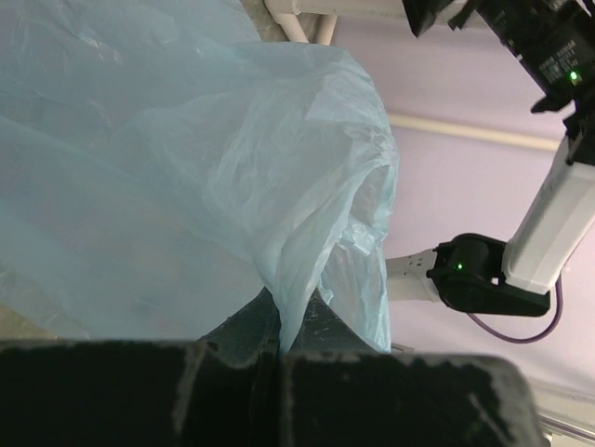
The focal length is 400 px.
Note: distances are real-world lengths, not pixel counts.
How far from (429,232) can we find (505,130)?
258 millimetres

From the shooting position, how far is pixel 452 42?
0.782m

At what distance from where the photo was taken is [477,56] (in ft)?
2.527

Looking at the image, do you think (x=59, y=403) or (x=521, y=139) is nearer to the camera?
(x=59, y=403)

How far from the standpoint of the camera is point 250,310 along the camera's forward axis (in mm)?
98

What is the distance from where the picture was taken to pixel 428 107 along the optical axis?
82.5 cm

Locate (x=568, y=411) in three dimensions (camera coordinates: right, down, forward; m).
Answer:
(0.618, 0.427, 0.878)

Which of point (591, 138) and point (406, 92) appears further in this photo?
point (406, 92)

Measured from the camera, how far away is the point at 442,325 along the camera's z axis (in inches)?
36.83

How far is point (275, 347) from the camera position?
0.250 feet

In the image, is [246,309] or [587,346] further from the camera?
[587,346]

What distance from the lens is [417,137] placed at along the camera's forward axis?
0.846 meters

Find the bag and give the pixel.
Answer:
(152,158)

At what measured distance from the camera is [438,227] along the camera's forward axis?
2.864 feet

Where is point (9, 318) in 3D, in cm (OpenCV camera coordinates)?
(-22.2, 7.4, 31.5)

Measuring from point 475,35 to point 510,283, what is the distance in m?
0.531

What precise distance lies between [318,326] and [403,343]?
0.973 m

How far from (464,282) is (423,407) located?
50.9 centimetres
